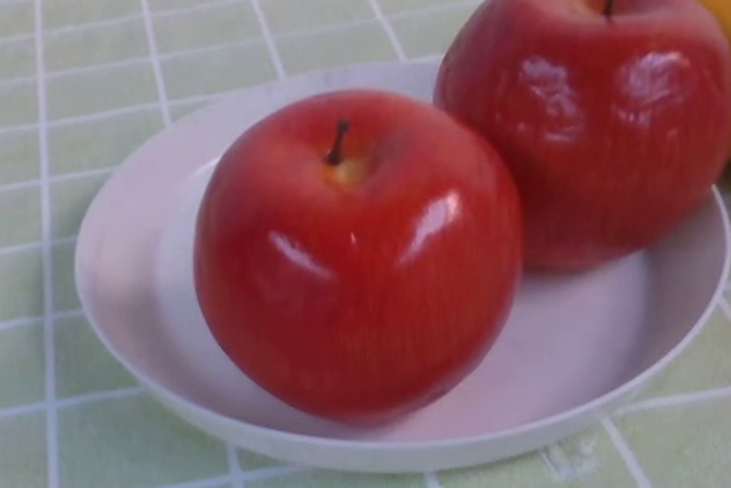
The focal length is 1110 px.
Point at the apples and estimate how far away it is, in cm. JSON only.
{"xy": [358, 255], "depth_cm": 24.3}
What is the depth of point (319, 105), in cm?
27.3
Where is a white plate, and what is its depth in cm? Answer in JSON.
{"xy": [140, 255], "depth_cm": 35.6}
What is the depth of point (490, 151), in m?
0.272
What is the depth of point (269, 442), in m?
0.277
